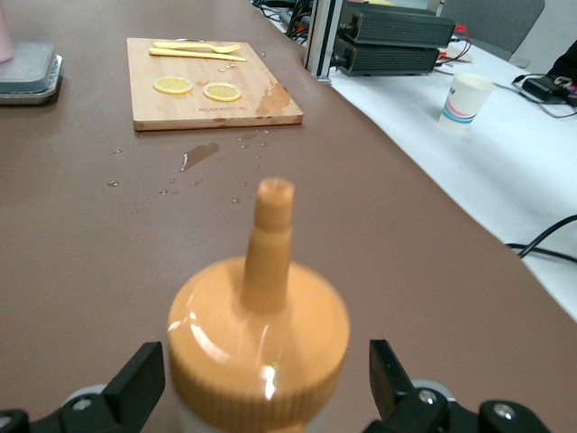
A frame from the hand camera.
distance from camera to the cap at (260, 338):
5.2 inches
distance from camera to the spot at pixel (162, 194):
14.7 inches
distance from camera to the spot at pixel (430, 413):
3.8 inches
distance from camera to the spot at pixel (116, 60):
24.1 inches
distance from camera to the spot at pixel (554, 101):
32.3 inches
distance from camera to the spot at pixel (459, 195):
18.6 inches
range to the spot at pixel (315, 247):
13.7 inches
